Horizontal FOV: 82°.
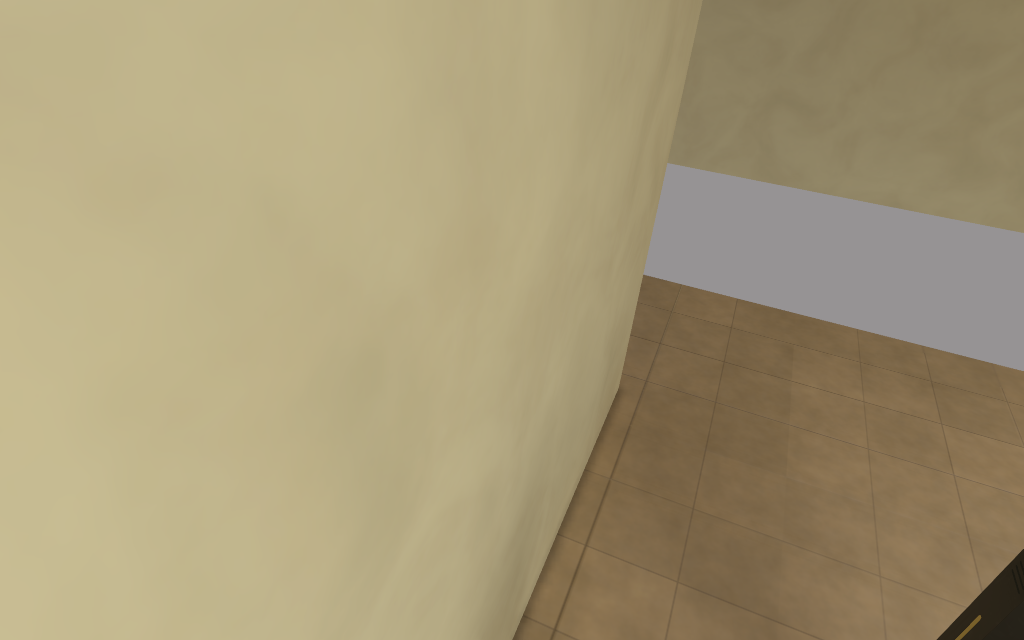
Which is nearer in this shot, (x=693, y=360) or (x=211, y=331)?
(x=211, y=331)

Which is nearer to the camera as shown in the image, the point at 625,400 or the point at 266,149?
the point at 266,149

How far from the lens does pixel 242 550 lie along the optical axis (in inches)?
15.62

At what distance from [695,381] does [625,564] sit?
3.312ft

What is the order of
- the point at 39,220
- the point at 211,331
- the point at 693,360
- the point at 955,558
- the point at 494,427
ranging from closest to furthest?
1. the point at 39,220
2. the point at 211,331
3. the point at 494,427
4. the point at 955,558
5. the point at 693,360

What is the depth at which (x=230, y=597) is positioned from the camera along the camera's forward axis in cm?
39.9

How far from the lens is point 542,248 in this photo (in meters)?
0.869

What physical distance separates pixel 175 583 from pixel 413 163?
0.323 m

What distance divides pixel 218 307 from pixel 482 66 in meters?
0.331

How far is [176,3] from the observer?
0.250 meters

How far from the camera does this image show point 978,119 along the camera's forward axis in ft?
12.753

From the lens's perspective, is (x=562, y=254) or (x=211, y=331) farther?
(x=562, y=254)

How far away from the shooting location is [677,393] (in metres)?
2.565

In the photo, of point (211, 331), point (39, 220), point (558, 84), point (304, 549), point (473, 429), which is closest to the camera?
point (39, 220)

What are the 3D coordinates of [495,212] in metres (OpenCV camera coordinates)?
(-0.018, -0.119, 0.655)

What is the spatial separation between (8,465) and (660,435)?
2298 millimetres

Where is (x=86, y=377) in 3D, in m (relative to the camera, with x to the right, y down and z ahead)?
(-0.186, 0.025, 0.259)

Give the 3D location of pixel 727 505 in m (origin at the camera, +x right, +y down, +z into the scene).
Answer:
(0.763, 0.657, 2.100)

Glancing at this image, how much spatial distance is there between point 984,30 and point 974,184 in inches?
39.08

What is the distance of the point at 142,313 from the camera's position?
0.905ft

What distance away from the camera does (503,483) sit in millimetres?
1050

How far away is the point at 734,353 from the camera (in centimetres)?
281.9

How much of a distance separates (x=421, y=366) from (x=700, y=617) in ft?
5.204
